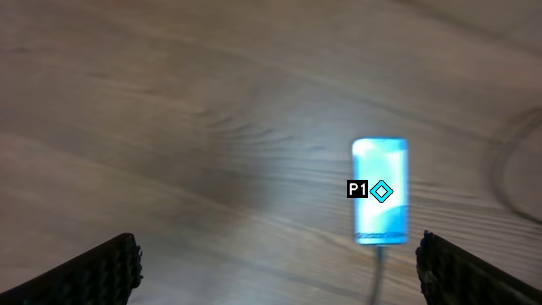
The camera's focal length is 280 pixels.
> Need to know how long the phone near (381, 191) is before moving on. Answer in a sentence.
In the real world, the longest dimension of the phone near (381, 191) is about 6.1 in.
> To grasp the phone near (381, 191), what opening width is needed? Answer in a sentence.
A grasp on the phone near (381, 191) requires a jaw opening of about 3.2 in.
